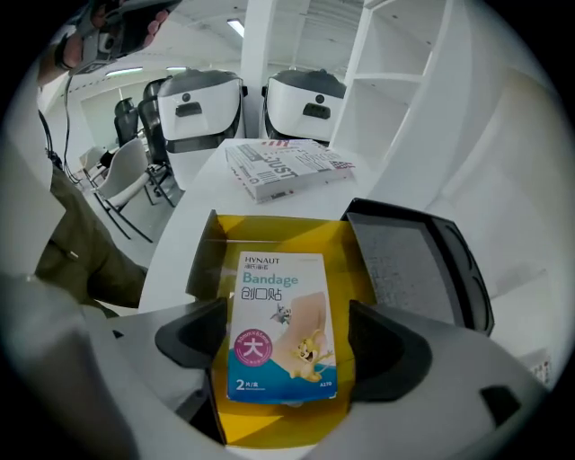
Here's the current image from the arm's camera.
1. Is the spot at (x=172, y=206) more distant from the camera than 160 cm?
Nope
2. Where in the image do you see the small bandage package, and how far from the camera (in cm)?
(x=280, y=328), 10.0 cm
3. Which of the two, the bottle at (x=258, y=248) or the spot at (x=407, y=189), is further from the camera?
Not in this picture
